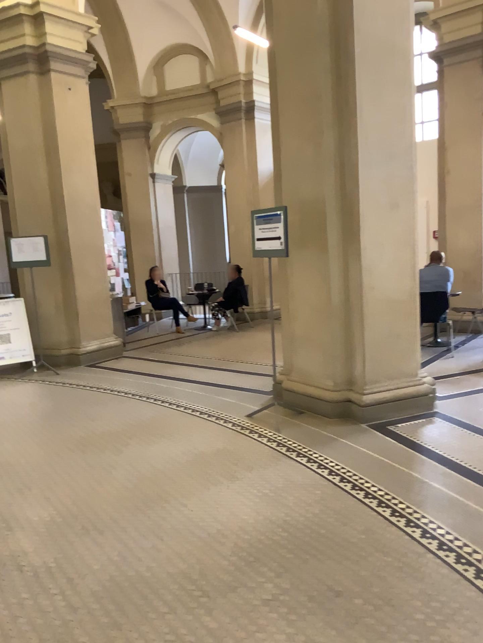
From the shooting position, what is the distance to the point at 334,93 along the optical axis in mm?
4309

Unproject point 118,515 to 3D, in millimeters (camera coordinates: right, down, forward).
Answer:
(-726, 1143, 3121)

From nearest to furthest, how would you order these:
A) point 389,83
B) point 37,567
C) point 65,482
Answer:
point 37,567 < point 65,482 < point 389,83

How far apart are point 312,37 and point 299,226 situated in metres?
1.53

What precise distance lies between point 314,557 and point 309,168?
3.06m

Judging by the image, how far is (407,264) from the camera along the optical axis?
456cm

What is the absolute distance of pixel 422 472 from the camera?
3402mm

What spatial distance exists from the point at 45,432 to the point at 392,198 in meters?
3.55

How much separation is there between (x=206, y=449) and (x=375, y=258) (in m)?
2.04

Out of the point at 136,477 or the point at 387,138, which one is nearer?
the point at 136,477

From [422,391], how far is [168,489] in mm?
2400

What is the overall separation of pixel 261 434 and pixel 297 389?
694mm

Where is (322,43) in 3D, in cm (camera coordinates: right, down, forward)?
(64, -224, 432)

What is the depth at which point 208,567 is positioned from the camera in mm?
2547

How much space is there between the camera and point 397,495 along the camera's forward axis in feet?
10.3

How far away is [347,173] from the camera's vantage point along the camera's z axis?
14.2 ft

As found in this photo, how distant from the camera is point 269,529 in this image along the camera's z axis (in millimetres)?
2852

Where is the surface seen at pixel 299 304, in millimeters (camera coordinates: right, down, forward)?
(491, -136, 4609)

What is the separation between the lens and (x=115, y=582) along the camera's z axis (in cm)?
248

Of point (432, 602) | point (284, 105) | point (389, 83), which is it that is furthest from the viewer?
point (284, 105)

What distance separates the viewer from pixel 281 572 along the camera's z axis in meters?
2.47

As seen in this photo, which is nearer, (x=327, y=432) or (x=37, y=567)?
(x=37, y=567)

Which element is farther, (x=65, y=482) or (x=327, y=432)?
(x=327, y=432)
